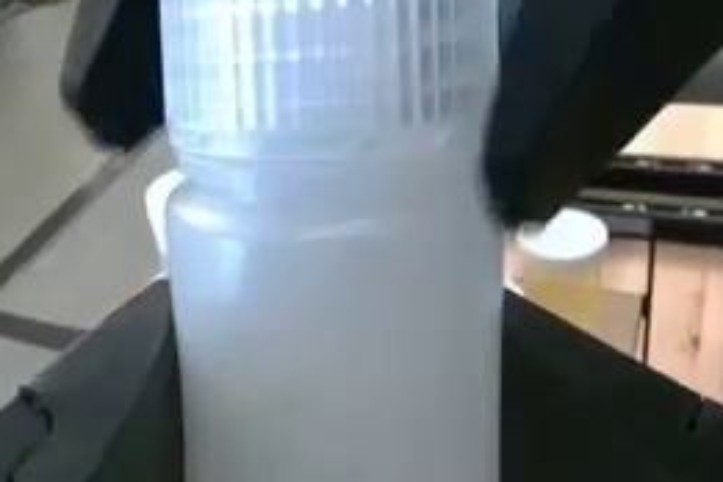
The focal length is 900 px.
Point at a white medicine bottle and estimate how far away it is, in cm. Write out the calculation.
Position in the image: (333, 236)
Endpoints: (173, 300), (500, 296)
Size in pixels = √((500 − 173)² + (300 − 296)²) = 327 px
Actual size ≈ 3.3 cm
Distance from the camera = focal length × actual size ÷ size in pixels = 900 × 3.3 ÷ 327 = 9.1 cm
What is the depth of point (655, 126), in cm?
68.2
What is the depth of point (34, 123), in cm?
287.1
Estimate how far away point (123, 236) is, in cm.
224.0
